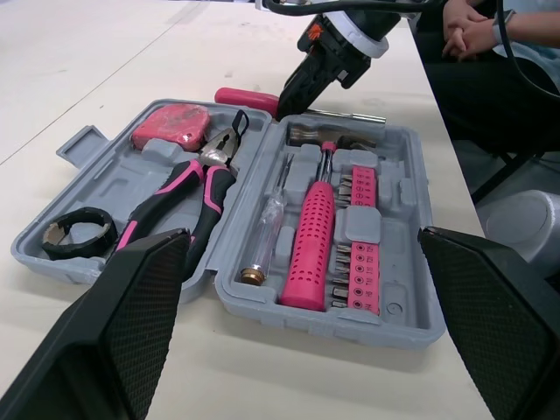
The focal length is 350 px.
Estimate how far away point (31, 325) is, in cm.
19.3
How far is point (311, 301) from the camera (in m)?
0.18
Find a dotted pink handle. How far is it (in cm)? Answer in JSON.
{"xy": [304, 289], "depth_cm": 18.2}
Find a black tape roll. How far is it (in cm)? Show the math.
Position in the image: (94, 247)
Opposite edges: (43, 235), (115, 230)
Apparent size = √((115 − 43)² + (235 − 230)²) = 72 px
Real size ≈ 4.4 cm
Distance = focal length × real size ÷ apparent size = 350 × 4.4 ÷ 72 = 21.4 cm
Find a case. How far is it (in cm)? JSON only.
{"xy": [117, 177], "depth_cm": 26.3}
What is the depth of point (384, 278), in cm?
20.1
